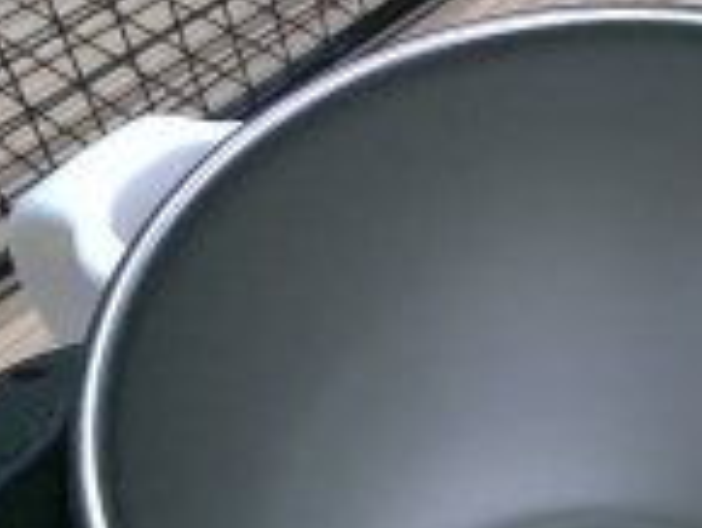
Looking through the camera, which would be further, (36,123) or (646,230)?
(36,123)

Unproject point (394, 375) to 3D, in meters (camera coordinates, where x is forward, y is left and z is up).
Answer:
(0.109, -0.005, -0.011)

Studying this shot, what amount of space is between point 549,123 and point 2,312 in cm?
16.8

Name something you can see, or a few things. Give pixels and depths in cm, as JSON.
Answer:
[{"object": "white handle", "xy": [108, 215], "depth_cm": 10.9}, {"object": "mug", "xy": [675, 481], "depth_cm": 11.7}]

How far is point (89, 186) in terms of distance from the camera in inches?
4.32

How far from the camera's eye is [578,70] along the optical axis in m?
0.099

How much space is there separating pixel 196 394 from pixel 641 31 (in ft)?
0.171

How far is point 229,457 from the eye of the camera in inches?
3.77

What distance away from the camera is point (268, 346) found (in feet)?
0.323

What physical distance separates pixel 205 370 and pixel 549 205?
3.7 cm

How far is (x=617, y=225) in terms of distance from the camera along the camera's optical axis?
10.5cm

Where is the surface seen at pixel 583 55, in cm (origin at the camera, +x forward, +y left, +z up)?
(9.9, -2.2, 2.0)

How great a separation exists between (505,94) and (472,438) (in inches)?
1.53

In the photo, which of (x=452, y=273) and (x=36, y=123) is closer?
(x=452, y=273)

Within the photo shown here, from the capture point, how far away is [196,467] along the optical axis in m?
0.092

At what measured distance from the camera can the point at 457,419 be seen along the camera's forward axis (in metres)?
0.114

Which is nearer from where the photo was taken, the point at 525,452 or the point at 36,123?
the point at 525,452

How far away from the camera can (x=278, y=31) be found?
0.301 m
